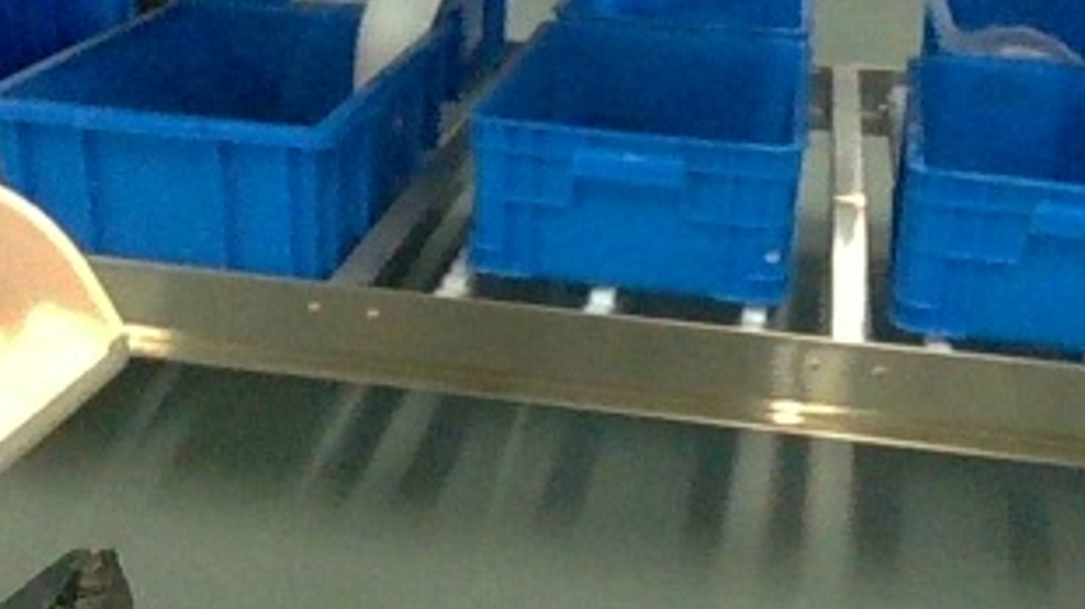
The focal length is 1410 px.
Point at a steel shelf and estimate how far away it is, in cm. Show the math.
Position in the image: (827, 383)
Opposite edges: (875, 442), (886, 344)
Apparent size = sqrt((886 - 875)^2 + (442 - 344)^2) = 99 px
Physical size ≈ 9.3 cm
Depth = focal length * physical size / apparent size = 1410 * 9.3 / 99 = 132.5 cm
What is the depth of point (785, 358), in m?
1.26
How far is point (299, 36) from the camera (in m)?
1.69
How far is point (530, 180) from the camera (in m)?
1.32
